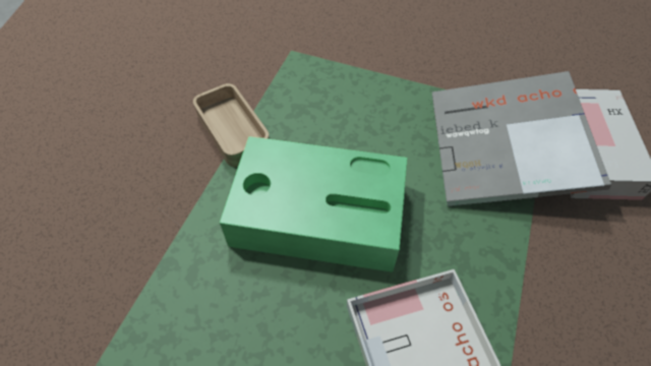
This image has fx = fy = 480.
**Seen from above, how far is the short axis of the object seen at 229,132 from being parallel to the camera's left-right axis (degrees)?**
32°.

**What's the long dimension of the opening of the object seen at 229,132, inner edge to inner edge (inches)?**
3.3 inches.

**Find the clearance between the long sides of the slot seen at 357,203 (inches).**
0.5 inches.

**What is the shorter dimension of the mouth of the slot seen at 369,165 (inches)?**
0.7 inches.

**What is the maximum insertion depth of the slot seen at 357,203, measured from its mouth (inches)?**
0.5 inches.

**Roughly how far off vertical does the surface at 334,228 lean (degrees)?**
90°.

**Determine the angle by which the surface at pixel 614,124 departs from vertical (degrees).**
90°.

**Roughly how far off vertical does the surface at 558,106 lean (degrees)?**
76°.

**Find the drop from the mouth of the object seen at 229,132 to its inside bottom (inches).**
0.7 inches.

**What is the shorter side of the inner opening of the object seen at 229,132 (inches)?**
1.6 inches.

